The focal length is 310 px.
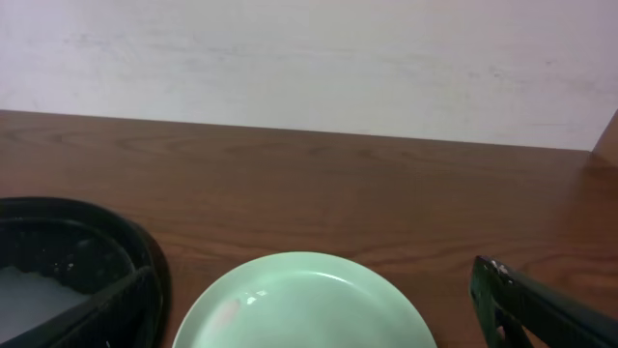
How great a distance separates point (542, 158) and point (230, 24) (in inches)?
24.48

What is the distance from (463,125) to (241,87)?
434 millimetres

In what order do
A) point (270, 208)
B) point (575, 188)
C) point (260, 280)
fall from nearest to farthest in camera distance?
1. point (260, 280)
2. point (270, 208)
3. point (575, 188)

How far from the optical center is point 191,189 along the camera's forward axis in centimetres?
42.8

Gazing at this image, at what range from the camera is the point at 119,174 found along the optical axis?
0.450m

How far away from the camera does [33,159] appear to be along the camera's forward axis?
469 millimetres

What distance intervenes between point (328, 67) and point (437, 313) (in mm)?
429

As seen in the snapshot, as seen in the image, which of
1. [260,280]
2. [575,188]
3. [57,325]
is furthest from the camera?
[575,188]

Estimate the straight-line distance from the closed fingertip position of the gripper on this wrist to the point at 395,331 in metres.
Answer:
0.202

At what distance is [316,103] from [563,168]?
18.11 inches

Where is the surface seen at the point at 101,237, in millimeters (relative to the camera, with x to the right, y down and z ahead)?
(-215, 68, 327)

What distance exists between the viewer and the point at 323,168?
0.501 m

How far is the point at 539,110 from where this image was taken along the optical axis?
1.934 feet

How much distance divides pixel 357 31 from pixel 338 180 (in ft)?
0.856

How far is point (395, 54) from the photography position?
0.548m

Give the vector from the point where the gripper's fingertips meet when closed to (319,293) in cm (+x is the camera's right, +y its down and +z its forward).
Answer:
(1.2, 7.6, 19.2)

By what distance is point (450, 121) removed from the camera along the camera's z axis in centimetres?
60.5

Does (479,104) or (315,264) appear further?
(479,104)

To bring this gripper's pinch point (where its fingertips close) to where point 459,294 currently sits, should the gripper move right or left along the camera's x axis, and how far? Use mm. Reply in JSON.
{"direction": "right", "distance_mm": 150}

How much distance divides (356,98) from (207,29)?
29.1cm

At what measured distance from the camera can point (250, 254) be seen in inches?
13.09

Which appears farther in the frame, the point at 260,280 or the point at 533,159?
the point at 533,159

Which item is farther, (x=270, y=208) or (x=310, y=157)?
(x=310, y=157)

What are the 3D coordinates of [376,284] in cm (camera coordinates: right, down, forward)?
(6.3, 10.1, 28.3)

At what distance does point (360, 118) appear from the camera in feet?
1.997

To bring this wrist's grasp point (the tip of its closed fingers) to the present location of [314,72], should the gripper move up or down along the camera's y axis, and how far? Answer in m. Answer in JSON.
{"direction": "up", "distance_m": 0.216}

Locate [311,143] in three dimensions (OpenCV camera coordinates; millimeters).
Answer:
(10, -53, 576)
